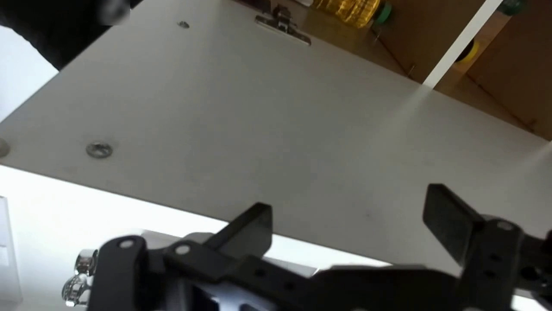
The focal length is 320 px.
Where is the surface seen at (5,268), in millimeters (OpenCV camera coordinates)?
(-916, 373, 1064)

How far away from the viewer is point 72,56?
35.0cm

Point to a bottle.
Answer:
(345, 11)

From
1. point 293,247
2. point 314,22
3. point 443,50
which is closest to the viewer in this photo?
point 293,247

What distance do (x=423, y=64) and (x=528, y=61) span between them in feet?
0.930

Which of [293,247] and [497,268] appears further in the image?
[293,247]

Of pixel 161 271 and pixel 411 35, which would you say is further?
pixel 411 35

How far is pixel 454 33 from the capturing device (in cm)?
40.0

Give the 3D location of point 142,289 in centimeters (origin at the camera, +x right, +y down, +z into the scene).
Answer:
(-3.7, 3.6, 8.6)

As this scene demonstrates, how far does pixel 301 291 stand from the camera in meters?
0.079

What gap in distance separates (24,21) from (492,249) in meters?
0.452

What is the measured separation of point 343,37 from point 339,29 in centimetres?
2.9

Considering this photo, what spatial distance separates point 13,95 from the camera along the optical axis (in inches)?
29.33

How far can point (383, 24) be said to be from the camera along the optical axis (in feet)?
1.925

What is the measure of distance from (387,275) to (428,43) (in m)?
0.440

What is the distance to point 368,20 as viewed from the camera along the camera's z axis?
55.4 centimetres

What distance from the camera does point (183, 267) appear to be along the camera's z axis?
9.7 centimetres

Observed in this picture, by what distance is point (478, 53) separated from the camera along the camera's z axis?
0.670 metres
